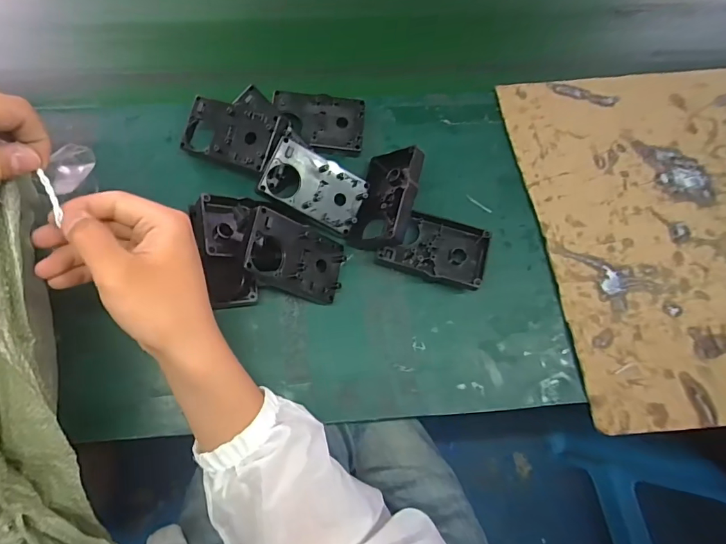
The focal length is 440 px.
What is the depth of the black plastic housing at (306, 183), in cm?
42.7
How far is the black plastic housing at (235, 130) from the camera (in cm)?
44.4
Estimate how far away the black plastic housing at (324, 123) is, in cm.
47.4
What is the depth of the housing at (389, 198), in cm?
43.6
